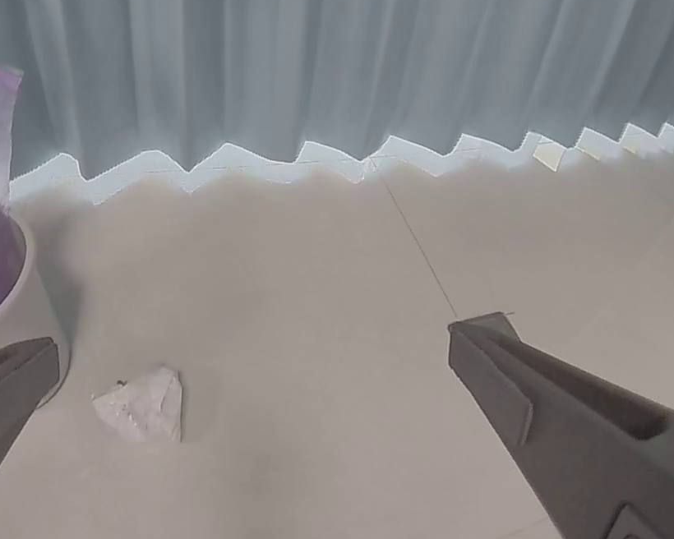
<question>What's farther from the viewpoint: the spot at pixel <355, 109> or the spot at pixel <191, 514>?</question>
<answer>The spot at pixel <355, 109>.</answer>
<question>Say how far the spot at pixel <191, 514> is from the spot at pixel <218, 351>.</question>
<answer>About 23.4 centimeters.</answer>
<question>Say the depth of the spot at pixel <359, 440>.</question>
<answer>About 59.4 centimeters.</answer>
<question>Depth check: is the spot at pixel <417, 412> in front of the spot at pixel <616, 40> from the camera's point of view? Reply YES or NO.</question>
<answer>YES.</answer>
<question>Tell me how far into the scene the spot at pixel <218, 351> sits, measured from the camera.</question>
<answer>About 64.2 centimeters.</answer>
<question>How far from the camera would you say the spot at pixel <48, 100> is?</question>
<answer>About 68.9 centimeters.</answer>
